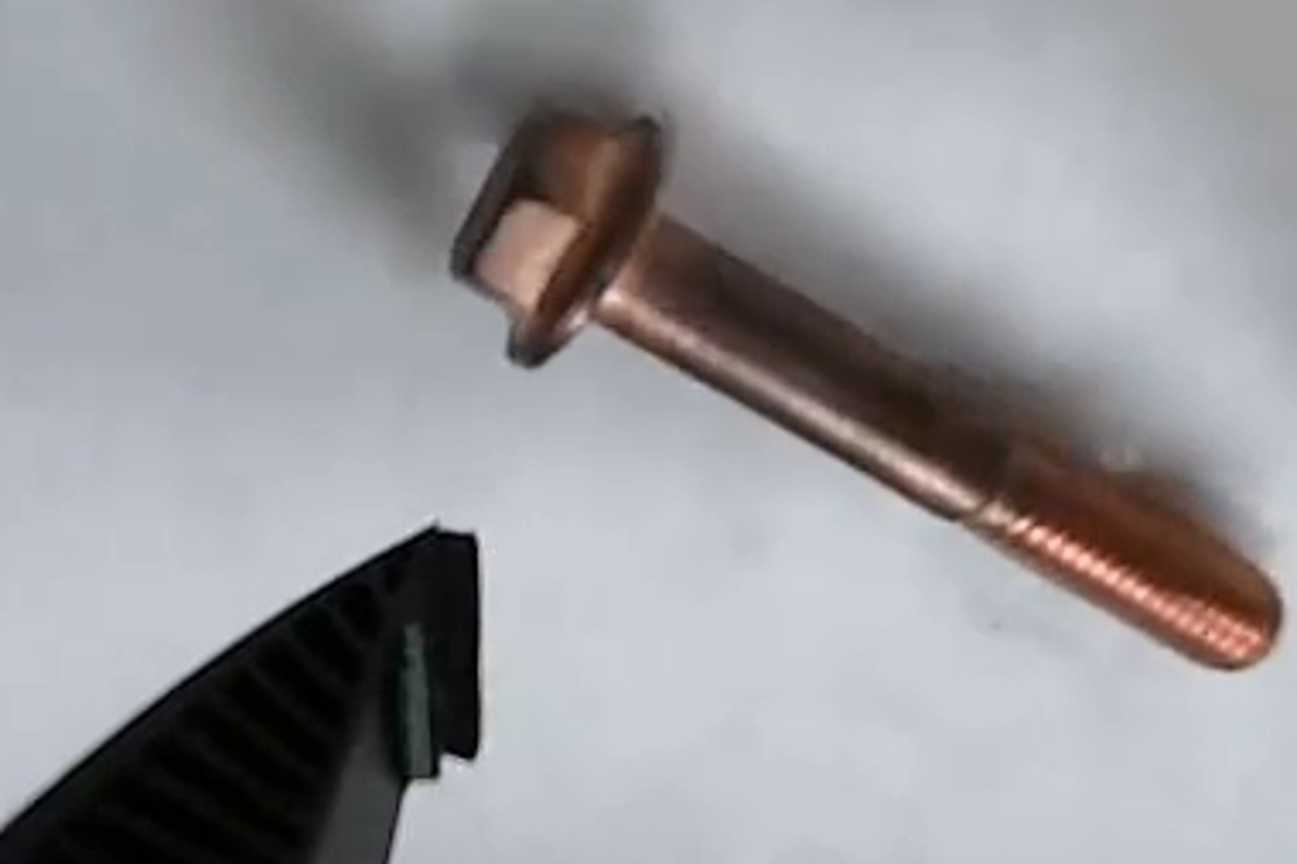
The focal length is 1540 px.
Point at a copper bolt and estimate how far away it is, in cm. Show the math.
Position in the image: (861, 380)
Endpoints: (478, 193), (1213, 516)
Apparent size = √((1213 − 478)² + (516 − 193)²) = 803 px
Real size ≈ 7.1 cm
Depth = focal length × real size / apparent size = 1540 × 7.1 / 803 = 13.6 cm
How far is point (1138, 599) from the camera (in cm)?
13.2
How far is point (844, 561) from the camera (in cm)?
15.0
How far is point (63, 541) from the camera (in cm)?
17.2
